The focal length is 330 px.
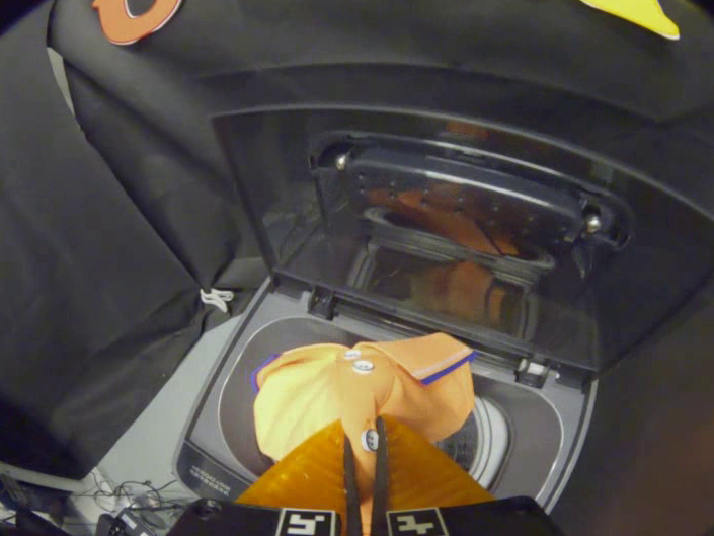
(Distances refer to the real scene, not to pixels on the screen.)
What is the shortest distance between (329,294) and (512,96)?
38.5cm

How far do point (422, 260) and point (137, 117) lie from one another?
2.585 ft

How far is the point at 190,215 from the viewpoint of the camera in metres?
0.866

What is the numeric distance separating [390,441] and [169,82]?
743 mm

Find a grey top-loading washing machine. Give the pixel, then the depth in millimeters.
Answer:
[209,449], 241 millimeters

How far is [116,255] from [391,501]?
1.032 meters

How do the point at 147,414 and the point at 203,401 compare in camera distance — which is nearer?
the point at 203,401

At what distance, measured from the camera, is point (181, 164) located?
0.711 meters

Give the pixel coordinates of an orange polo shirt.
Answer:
(361, 390)

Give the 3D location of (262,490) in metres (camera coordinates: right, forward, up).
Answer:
(-0.030, 0.075, -0.078)

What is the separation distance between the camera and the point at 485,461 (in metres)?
0.257

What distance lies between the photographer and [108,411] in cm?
85.6

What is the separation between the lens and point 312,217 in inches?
9.68

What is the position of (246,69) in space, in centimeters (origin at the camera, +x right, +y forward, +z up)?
(-18.9, 42.8, 39.0)

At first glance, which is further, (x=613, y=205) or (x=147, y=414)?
(x=147, y=414)

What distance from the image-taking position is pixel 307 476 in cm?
8.5

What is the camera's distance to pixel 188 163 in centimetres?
69.7

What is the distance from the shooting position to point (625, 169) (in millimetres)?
116

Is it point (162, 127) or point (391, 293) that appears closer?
point (391, 293)
